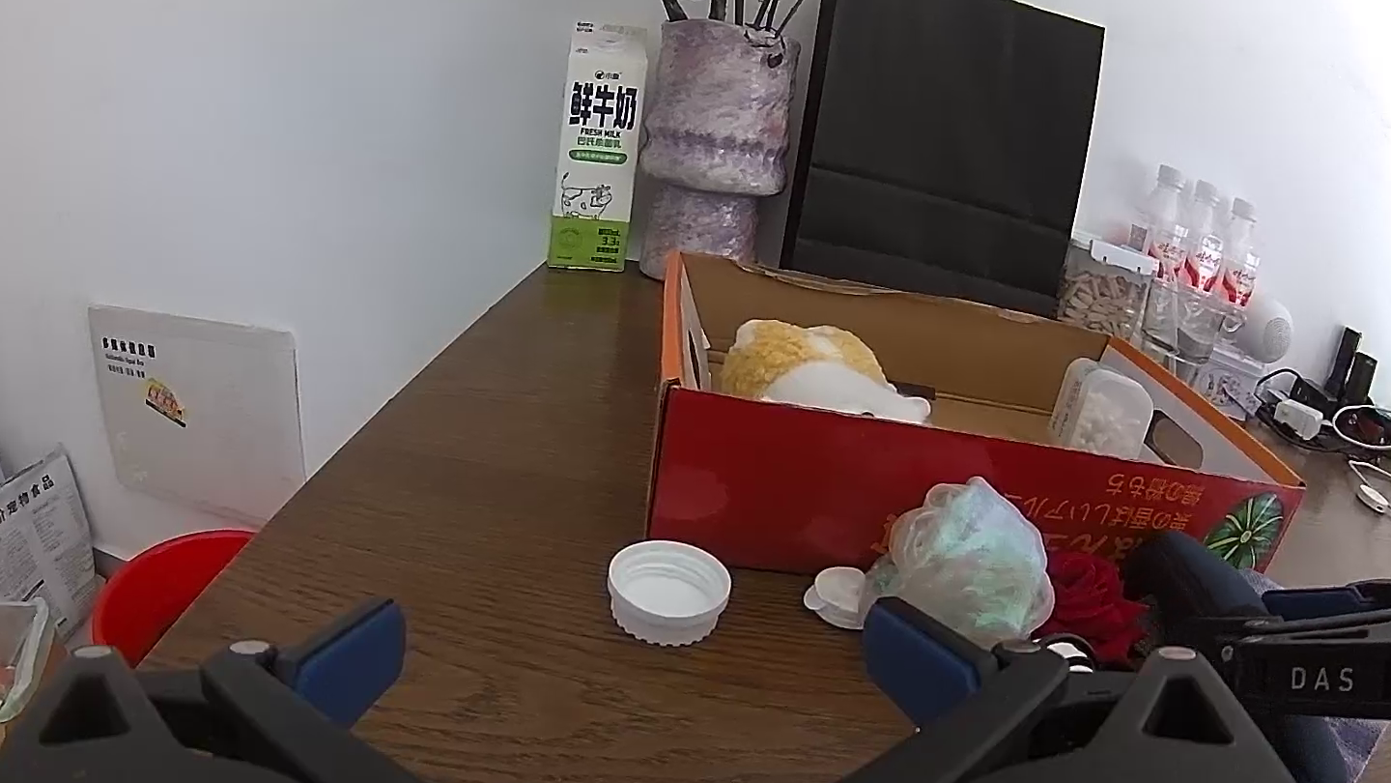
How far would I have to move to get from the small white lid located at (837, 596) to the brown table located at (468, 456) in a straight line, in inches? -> 7.0
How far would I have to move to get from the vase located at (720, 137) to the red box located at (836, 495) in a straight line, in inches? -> 16.3
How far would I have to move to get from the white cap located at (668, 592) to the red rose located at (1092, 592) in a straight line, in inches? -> 6.1
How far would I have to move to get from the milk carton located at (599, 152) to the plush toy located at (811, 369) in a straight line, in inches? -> 14.9
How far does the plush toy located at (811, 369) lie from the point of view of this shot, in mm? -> 329
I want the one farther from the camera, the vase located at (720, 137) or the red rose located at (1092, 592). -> vase
